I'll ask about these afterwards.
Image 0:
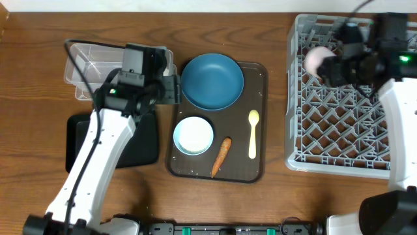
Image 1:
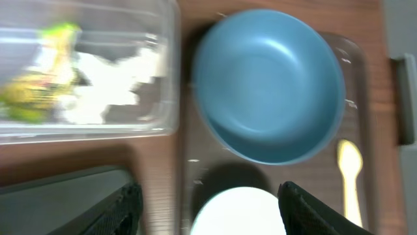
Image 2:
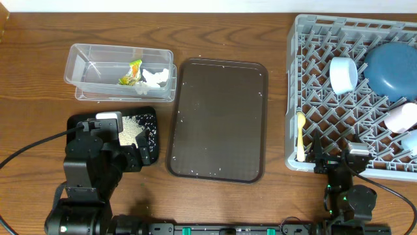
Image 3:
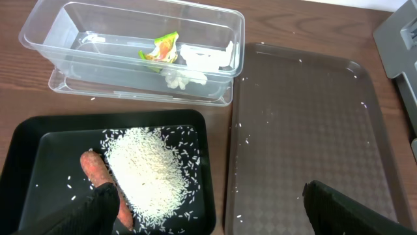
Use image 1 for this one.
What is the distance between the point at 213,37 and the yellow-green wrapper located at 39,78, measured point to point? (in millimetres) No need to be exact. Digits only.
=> 204
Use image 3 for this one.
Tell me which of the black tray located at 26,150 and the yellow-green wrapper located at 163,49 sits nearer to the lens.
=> black tray
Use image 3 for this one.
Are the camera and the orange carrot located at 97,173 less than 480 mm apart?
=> Yes.
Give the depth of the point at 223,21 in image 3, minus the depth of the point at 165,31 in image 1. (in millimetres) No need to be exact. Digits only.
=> 92
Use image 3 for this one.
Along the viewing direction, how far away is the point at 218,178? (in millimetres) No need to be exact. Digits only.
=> 340
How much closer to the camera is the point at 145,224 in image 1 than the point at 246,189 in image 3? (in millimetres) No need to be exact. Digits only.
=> 68
